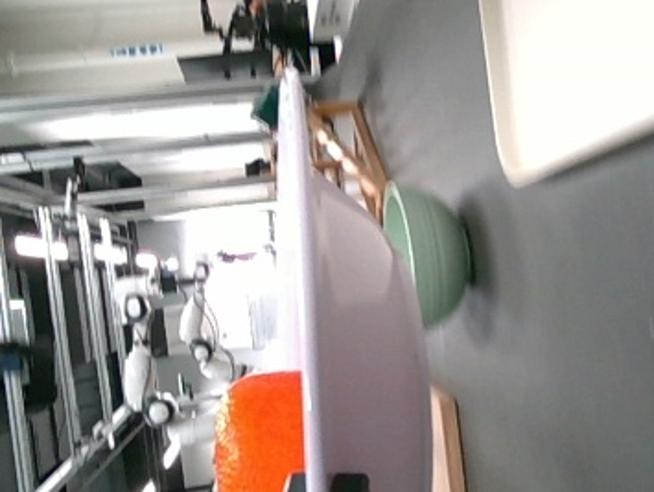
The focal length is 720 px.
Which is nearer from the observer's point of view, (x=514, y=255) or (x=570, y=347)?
(x=570, y=347)

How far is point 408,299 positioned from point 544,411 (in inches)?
11.98

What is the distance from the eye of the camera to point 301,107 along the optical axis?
0.193 meters

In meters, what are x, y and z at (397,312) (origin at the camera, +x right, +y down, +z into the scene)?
(0.018, 0.017, 0.184)

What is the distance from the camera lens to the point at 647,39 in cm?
28.5

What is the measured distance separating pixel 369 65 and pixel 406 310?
0.868 meters

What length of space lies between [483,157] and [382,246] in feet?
1.174

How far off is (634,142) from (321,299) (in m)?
0.207

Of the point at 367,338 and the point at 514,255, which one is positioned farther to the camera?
the point at 514,255

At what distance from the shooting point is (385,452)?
0.166 m

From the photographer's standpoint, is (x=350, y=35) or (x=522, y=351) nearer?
(x=522, y=351)

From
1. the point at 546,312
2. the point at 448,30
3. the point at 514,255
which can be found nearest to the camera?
the point at 546,312

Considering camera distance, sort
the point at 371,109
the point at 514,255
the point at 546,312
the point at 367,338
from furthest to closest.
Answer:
the point at 371,109 → the point at 514,255 → the point at 546,312 → the point at 367,338

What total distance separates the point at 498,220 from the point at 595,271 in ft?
0.510

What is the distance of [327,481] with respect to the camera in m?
0.141

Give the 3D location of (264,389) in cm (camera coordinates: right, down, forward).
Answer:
(-1.9, 4.3, 21.4)

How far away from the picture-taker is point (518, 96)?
43.2 centimetres

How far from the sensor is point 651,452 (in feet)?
1.049

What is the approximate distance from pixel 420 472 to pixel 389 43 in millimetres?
729

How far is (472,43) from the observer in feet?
1.735

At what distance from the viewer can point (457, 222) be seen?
1.980 feet

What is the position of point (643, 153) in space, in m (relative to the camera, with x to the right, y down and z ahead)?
(0.137, -0.040, 0.302)

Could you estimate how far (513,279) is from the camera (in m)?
0.491
